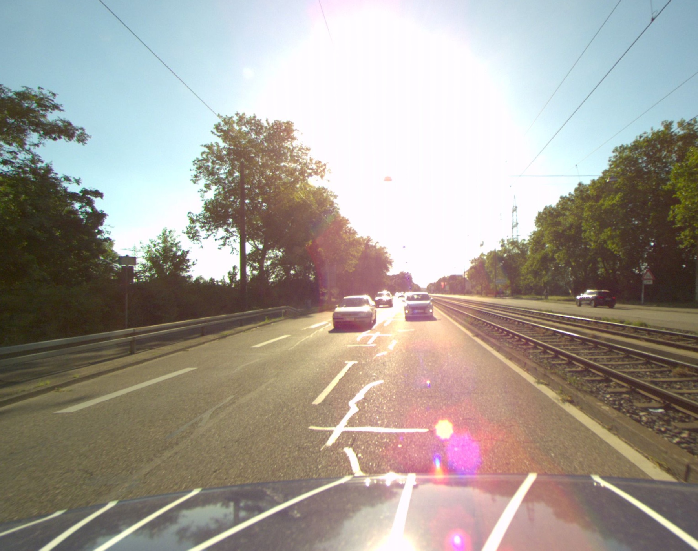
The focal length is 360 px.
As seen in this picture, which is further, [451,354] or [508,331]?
[508,331]

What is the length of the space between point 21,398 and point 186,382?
231cm

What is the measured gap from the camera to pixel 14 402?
6.57 m

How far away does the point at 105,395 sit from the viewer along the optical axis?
277 inches

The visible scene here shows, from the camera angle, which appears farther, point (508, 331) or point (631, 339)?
point (508, 331)

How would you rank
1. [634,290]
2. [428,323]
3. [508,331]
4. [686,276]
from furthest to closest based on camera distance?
[634,290]
[686,276]
[428,323]
[508,331]

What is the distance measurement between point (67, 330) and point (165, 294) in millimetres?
5363

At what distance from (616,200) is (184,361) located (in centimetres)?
3935

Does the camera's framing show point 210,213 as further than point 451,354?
Yes

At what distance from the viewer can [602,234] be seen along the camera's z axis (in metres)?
36.5

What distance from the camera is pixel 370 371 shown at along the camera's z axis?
24.6 ft

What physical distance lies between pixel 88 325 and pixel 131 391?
8.24 meters

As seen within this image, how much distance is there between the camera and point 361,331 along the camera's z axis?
49.7 feet

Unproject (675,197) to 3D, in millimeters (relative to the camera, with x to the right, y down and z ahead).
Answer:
(28297, -6838, 26756)

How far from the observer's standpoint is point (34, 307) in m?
12.3

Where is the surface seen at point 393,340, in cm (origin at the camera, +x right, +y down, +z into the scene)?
(162, 222, 1209)

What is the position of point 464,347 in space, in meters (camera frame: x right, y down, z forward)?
(3.49, 2.13, 10.11)

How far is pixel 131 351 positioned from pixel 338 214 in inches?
1912

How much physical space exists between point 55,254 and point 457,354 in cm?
1660

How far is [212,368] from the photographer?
894cm

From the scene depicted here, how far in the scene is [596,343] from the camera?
29.0ft

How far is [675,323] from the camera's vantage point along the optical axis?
15314 mm

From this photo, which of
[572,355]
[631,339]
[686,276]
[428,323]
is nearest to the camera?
[572,355]
